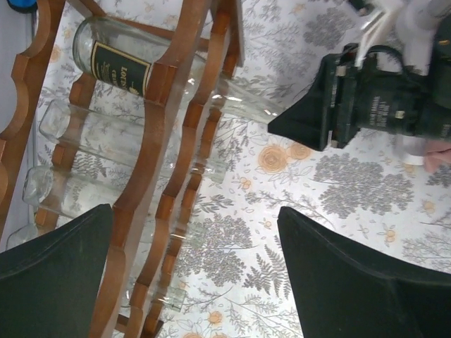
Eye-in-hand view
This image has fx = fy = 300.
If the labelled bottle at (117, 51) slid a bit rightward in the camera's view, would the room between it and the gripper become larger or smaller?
smaller

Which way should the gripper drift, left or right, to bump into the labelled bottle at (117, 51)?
left

